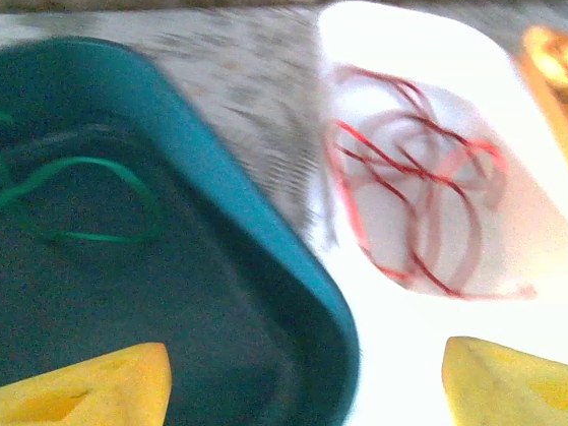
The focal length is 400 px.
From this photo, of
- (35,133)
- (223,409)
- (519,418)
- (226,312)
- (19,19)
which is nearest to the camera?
(519,418)

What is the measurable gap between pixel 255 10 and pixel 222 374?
0.327m

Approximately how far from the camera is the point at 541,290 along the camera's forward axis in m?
0.245

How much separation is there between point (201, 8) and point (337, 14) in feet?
0.513

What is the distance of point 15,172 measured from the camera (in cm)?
23.8

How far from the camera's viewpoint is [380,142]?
12.37 inches

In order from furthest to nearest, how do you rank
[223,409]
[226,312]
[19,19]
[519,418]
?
[19,19]
[226,312]
[223,409]
[519,418]

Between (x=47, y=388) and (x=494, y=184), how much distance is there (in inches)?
12.42

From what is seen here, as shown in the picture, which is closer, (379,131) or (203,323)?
(203,323)

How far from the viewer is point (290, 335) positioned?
0.216 m

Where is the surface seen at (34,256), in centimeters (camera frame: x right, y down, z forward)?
(-13.5, 2.4, 21.6)

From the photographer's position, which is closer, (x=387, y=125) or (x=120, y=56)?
(x=120, y=56)

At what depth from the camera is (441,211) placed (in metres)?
0.291

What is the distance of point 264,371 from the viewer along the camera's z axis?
0.209 metres

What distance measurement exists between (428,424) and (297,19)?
35.5 cm

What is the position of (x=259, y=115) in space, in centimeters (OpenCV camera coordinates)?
(-1.9, -7.6, 30.9)

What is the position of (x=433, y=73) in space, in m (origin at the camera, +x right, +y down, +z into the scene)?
(0.135, -0.126, 0.352)

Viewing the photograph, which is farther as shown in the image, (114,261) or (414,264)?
(414,264)

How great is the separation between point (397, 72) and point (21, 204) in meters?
0.306

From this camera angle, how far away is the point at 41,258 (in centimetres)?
21.7

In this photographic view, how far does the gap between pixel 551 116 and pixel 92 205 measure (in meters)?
0.314

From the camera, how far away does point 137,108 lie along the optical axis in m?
0.247

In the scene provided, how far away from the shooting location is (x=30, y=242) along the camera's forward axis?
8.67 inches
